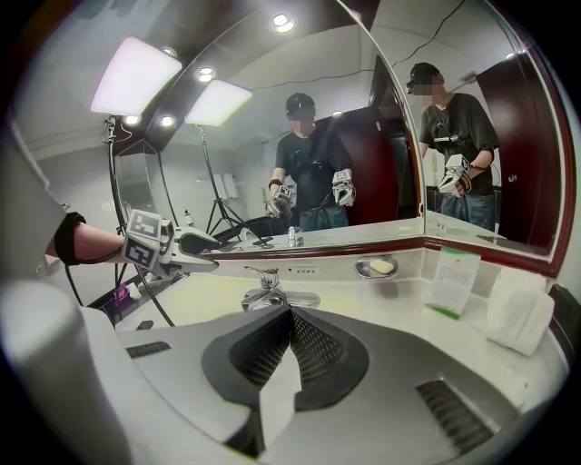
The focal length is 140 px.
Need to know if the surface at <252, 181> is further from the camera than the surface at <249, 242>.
Yes.

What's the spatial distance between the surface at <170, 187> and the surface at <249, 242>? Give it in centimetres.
Approximately 105.6 cm.

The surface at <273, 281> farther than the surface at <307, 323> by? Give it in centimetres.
29.4 cm more distance.

